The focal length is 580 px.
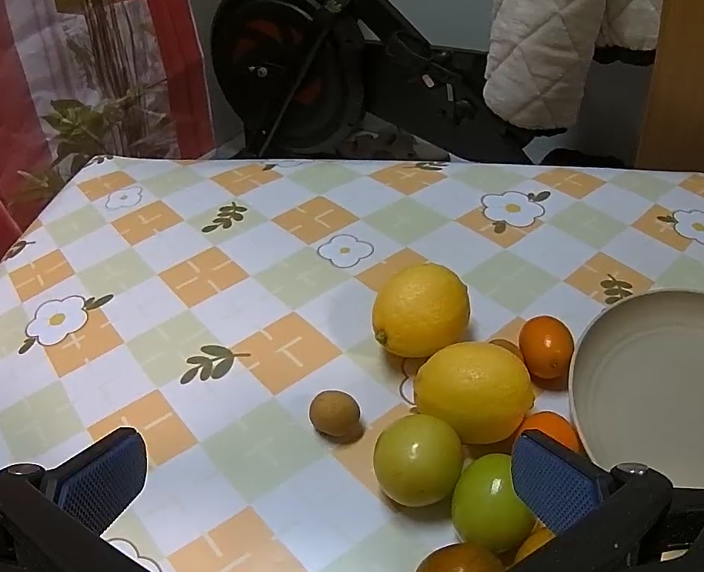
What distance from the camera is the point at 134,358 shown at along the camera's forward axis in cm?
38.2

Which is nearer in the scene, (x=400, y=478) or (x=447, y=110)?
(x=400, y=478)

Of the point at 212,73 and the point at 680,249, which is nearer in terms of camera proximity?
the point at 680,249

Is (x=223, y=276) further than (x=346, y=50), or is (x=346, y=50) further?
(x=346, y=50)

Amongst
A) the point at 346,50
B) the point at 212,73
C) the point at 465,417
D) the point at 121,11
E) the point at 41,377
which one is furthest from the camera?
the point at 212,73

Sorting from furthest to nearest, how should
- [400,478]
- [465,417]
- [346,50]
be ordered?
[346,50]
[465,417]
[400,478]

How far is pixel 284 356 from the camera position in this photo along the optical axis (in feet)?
1.246

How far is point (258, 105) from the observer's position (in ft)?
4.649

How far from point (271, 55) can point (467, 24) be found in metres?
0.491

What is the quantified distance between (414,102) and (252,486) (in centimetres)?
107.7

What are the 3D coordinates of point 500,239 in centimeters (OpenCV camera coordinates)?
(12.1, -3.9, 46.1)

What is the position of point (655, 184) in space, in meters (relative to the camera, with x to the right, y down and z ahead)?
(0.308, -0.104, 0.520)

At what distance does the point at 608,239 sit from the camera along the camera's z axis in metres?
0.456

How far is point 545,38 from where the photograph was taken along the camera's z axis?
766 mm

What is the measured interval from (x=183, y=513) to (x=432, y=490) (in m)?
0.137

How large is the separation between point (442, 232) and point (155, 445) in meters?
0.279

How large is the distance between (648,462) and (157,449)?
0.292 meters

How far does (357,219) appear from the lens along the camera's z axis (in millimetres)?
494

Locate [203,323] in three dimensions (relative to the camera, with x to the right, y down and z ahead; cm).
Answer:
(-10.7, 2.7, 40.6)

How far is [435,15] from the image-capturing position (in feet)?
4.437

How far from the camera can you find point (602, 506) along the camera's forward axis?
8.3 cm

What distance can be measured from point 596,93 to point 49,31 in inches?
43.64

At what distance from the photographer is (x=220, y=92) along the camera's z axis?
1.486m
